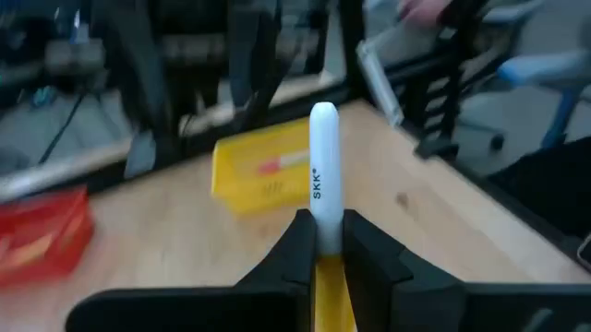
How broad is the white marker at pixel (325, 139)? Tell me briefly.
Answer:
Best guess: 10 mm.
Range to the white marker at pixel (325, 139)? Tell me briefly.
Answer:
103 mm from the camera.
